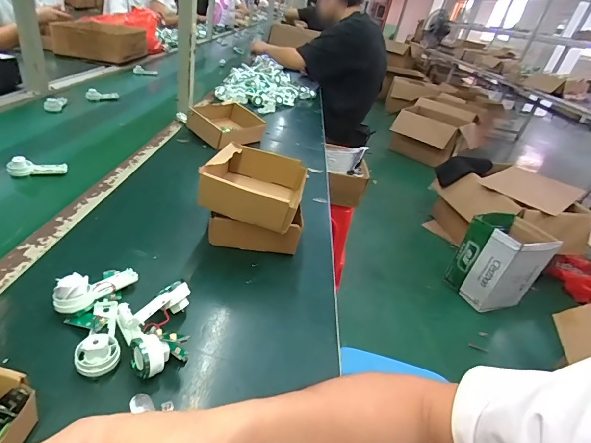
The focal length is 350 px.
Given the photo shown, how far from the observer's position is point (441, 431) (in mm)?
302

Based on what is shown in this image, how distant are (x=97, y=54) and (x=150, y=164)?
3.223 ft

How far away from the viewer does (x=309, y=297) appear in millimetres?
487

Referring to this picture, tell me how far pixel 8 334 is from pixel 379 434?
0.367 m

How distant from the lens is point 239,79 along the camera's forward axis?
1290 millimetres

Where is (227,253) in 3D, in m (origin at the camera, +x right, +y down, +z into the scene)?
(-0.106, 0.049, 0.526)

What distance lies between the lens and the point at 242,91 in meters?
1.224

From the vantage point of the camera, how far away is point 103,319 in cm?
35.1

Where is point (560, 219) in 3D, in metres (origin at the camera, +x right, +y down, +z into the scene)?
(1.284, -0.008, 1.839)

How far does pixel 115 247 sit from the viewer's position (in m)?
0.471

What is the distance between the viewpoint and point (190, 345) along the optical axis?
1.233 feet

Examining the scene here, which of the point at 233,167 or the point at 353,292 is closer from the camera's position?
the point at 233,167

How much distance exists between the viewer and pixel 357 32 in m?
1.479

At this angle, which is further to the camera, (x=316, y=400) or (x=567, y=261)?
(x=567, y=261)

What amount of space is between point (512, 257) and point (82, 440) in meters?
1.746

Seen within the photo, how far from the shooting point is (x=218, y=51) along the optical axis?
7.383 feet

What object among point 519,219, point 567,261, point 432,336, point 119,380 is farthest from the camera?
point 567,261

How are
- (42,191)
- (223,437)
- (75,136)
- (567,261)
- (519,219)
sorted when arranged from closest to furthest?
(223,437)
(42,191)
(75,136)
(519,219)
(567,261)

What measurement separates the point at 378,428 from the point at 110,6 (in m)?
2.478

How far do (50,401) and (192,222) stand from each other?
317 millimetres

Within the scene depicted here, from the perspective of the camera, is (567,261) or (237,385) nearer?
(237,385)

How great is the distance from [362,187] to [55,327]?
113.1 centimetres

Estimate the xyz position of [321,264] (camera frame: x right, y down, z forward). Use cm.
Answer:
(3.9, 6.8, 55.5)
